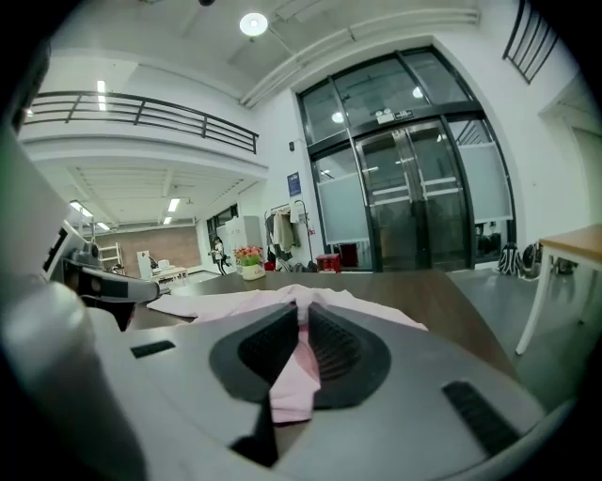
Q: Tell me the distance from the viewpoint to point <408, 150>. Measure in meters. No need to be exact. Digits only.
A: 1.8
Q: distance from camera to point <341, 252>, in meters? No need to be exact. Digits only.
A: 2.7
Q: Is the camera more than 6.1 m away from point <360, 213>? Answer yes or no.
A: No.
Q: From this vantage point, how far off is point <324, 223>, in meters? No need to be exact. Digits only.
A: 2.9
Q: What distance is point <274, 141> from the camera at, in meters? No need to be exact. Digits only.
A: 2.9
